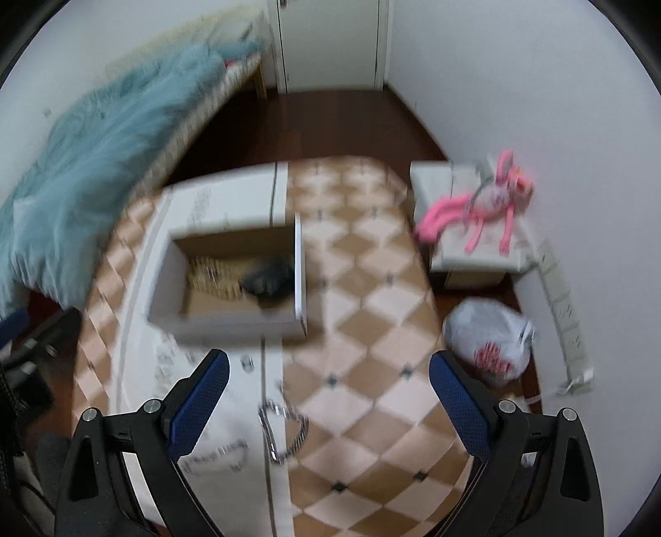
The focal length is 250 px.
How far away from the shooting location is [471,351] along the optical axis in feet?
1.910

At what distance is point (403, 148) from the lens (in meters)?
1.257

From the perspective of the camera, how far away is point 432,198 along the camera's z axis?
73.9 cm

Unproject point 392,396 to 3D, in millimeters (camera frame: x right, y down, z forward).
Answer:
(69, 125, 249)

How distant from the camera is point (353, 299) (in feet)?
1.021

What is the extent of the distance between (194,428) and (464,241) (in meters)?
0.763

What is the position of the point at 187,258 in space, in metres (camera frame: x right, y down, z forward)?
(-0.203, -0.033, 0.327)

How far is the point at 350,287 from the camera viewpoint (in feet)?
1.050

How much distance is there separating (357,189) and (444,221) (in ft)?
1.268

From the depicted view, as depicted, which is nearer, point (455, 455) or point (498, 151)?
point (455, 455)

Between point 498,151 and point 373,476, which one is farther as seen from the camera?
point 498,151

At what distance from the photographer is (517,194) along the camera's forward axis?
0.556m

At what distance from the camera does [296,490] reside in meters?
0.200

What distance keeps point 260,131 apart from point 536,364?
1.822 meters

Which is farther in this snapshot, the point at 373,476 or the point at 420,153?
the point at 420,153

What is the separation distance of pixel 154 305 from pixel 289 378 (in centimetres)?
17.8

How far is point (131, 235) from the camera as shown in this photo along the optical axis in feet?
1.258

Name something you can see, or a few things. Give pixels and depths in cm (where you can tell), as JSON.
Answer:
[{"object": "wooden bead necklace", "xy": [210, 276]}, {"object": "table", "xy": [372, 330], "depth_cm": 29.1}, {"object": "pink plush toy", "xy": [483, 206], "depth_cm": 66.1}, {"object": "black watch", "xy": [266, 279], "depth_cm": 26.9}, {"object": "thin chain", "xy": [215, 454]}, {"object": "plastic bag", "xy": [491, 343], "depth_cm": 54.9}]
